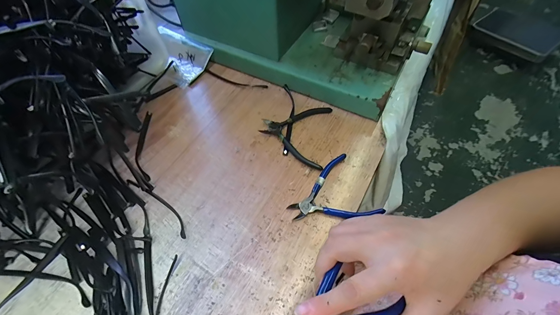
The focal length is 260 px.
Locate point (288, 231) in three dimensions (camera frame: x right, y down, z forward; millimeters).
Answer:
(11, 98, 347)

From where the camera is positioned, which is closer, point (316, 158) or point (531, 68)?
point (316, 158)

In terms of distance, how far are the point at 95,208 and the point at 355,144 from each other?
1.285 ft

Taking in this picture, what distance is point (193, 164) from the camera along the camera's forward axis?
1.337 feet

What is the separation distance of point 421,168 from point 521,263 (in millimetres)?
1153

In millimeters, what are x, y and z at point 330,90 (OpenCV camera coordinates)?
(84, -112, 438)

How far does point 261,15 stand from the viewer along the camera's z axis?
0.422m

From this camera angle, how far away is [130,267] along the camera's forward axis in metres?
0.316

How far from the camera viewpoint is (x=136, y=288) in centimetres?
30.7

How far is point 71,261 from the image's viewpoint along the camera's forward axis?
1.078ft

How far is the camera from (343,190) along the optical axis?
0.376 meters

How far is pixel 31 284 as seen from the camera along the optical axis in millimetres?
318

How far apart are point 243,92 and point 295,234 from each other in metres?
0.276

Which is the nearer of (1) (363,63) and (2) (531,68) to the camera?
(1) (363,63)

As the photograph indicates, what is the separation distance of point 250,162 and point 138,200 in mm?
168

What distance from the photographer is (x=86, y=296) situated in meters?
0.306

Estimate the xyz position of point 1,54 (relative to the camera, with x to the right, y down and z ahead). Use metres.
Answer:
(-0.292, -0.108, 0.276)

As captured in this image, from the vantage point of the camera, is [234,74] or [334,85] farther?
[234,74]

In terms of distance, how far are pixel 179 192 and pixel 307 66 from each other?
30.2 cm

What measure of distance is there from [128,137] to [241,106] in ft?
0.641

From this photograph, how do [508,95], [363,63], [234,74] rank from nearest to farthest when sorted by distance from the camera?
1. [363,63]
2. [234,74]
3. [508,95]

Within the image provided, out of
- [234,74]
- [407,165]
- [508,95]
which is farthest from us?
[508,95]

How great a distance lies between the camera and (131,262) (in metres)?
0.320
